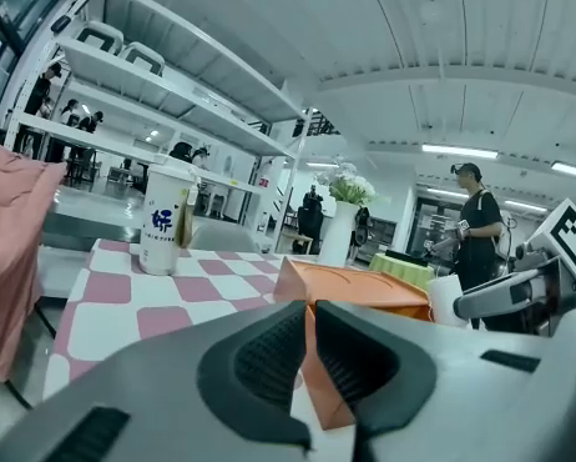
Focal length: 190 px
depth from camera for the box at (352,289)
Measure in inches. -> 11.2in
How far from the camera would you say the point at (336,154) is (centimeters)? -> 425.1cm
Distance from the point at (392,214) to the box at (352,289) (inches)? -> 175.4in
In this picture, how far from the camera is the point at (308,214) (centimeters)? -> 247.7cm
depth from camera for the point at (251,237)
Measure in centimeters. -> 89.1cm
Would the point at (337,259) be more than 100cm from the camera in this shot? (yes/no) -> no
